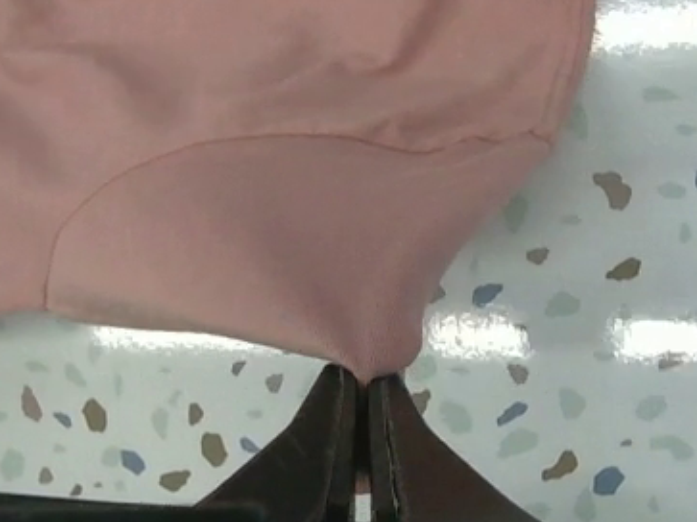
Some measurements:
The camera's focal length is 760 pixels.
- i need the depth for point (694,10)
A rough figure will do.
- 12 inches
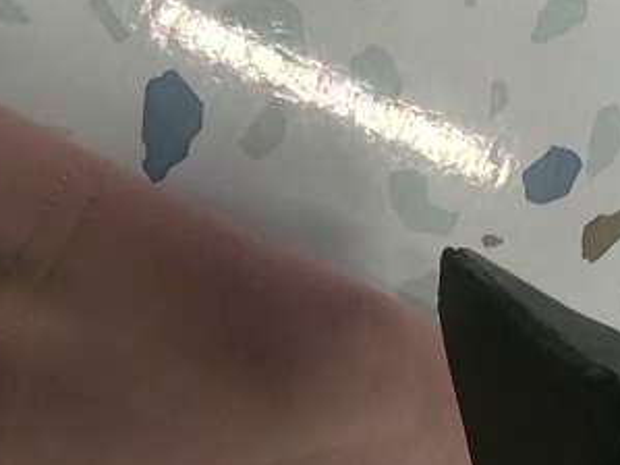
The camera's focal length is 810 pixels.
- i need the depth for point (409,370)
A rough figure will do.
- 7 inches
